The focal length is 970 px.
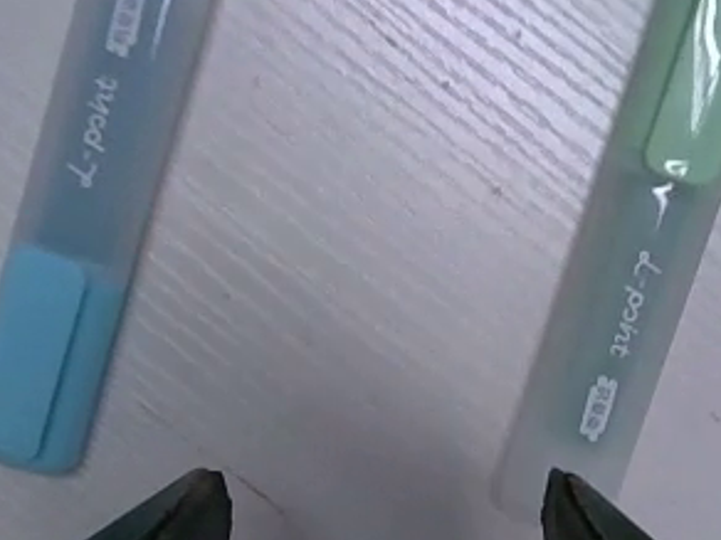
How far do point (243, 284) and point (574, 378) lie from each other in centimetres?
7.1

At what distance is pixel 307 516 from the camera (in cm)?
20.5

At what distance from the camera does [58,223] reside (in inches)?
7.54

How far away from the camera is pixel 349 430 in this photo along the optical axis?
0.668 ft

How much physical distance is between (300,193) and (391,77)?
0.030 metres

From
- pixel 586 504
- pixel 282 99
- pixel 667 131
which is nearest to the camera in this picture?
pixel 586 504

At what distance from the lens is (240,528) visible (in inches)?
8.11

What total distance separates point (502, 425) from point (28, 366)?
9.6 centimetres

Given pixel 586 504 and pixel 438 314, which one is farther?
pixel 438 314

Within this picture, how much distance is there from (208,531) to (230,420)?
70mm

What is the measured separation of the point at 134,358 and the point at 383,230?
0.059 metres

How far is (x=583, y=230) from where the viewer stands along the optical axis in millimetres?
199

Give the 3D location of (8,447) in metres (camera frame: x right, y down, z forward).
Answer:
(-0.069, 0.035, 0.192)

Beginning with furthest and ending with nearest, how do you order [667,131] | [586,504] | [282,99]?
[282,99] > [667,131] > [586,504]

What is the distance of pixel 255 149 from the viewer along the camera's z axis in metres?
0.202

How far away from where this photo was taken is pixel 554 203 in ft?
0.654

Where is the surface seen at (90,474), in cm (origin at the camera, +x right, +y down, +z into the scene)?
(-5.8, 4.4, 20.7)

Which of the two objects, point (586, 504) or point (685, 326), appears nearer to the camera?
point (586, 504)

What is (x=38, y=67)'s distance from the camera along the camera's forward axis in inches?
8.07

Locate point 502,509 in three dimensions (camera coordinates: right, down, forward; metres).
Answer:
(0.030, 0.051, 0.202)

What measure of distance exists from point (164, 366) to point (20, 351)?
0.095 ft

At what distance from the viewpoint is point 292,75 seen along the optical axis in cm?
20.2
